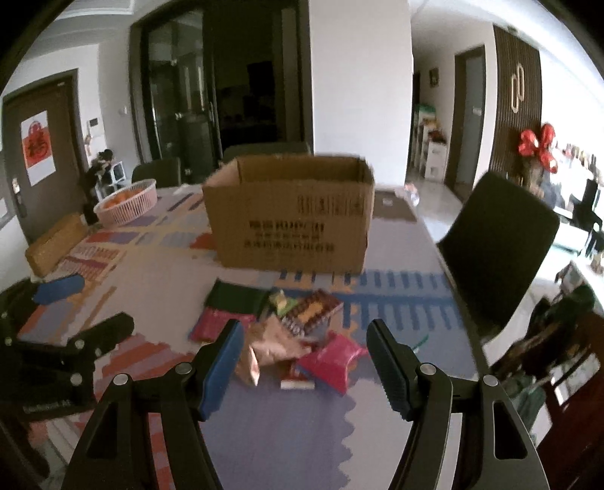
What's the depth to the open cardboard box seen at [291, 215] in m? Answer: 0.298
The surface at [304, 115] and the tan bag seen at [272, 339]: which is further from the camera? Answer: surface at [304, 115]
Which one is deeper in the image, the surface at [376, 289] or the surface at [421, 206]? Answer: surface at [421, 206]
